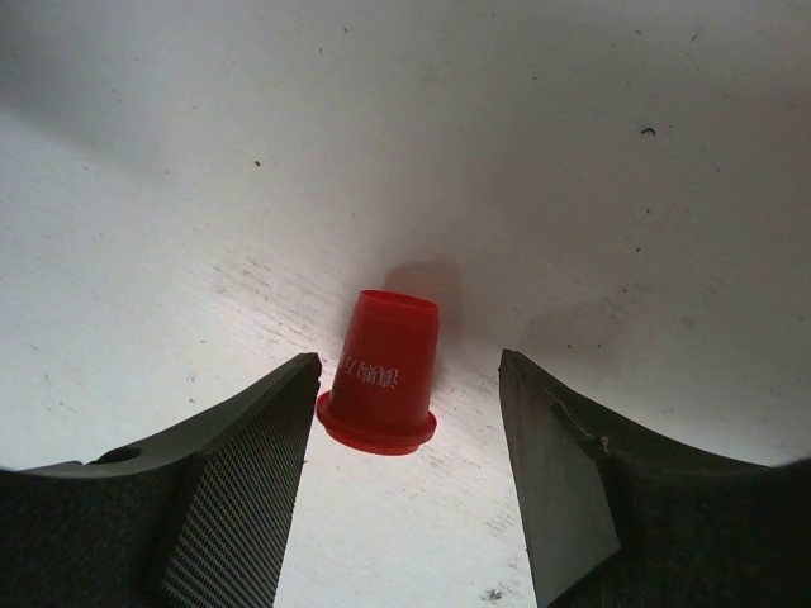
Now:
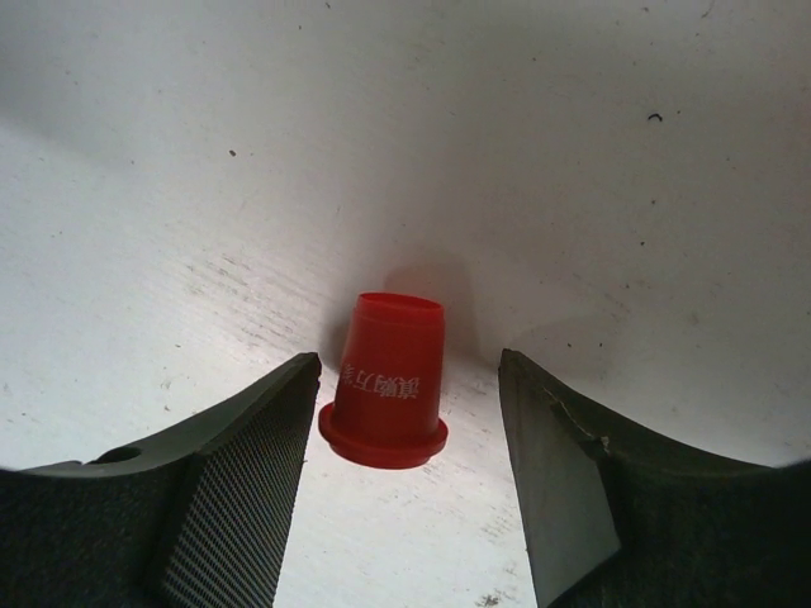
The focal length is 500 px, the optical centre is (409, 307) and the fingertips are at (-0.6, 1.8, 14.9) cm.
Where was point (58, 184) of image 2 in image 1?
[100, 191]
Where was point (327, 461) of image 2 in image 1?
[338, 454]
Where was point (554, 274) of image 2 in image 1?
[554, 276]
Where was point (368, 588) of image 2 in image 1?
[377, 579]
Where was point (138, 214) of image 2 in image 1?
[171, 219]
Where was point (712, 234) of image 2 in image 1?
[705, 242]
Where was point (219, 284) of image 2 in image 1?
[243, 284]
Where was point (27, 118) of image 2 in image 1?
[73, 132]
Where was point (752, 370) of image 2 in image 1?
[746, 372]
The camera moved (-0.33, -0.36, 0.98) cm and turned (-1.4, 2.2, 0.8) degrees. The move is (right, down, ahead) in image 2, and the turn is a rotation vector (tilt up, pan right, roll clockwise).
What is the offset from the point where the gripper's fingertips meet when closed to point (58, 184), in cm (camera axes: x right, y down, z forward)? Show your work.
Match in image 1: (100, 191)
Lens distortion: small
With the camera's turn undone = (100, 191) rotated by (1.4, -2.2, -0.8) degrees = (69, 180)
Shift in x = 69 - 58 = 11 px
Pixels from centre = 69 - 409 = -340 px
Depth = (focal length * move right - pixels from centre * move ahead) / shift = (500 * (-0.33) - (-340) * 0.98) / 11 = (-165 - (-333.2)) / 11 = 168.2 / 11 = 15.3 cm
Right of the camera: about -10.9 cm
Down from the camera: about -3.8 cm
From the fingertips = (right, down, depth) - fingertips = (-10.9, -3.8, 15.3) - (-0.6, 1.8, 14.9) = (-10.3, -5.6, 0.4) cm
Between the fingers? no
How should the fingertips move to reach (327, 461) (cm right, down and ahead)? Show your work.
Match in image 1: (338, 454)
Lens distortion: small
With the camera's turn undone = (338, 454) rotated by (1.4, -2.2, -0.8) degrees = (321, 443)
Shift in y = 443 - 461 = -18 px
Pixels from centre = 443 - 307 = 136 px
Depth = (focal length * move down - pixels from centre * move ahead) / shift = (500 * (-0.36) - 136 * 0.98) / (-18) = (-180 - 133.28) / (-18) = -313.28 / (-18) = 17.4 cm
Right of the camera = (x - centre x) * depth / focal length = (327 - 409) * 17.4 / 500 = -2.9 cm
Down from the camera = (y - centre y) * depth / focal length = (461 - 307) * 17.4 / 500 = 5.4 cm
From the fingertips = (right, down, depth) - fingertips = (-2.9, 5.4, 17.4) - (-0.6, 1.8, 14.9) = (-2.3, 3.6, 2.5) cm
Between the fingers? no
